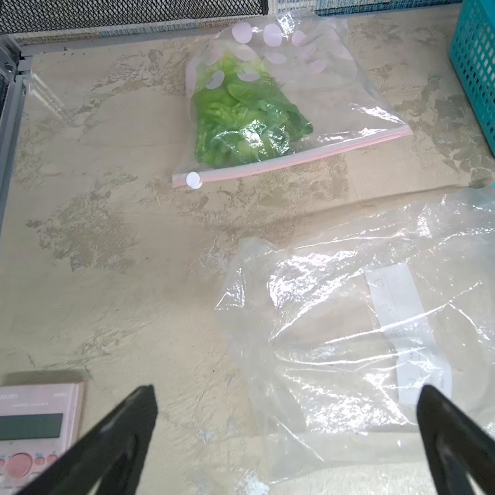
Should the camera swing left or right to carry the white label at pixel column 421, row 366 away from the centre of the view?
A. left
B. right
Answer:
A
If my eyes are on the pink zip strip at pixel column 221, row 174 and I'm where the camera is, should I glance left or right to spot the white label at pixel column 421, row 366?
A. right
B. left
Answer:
A
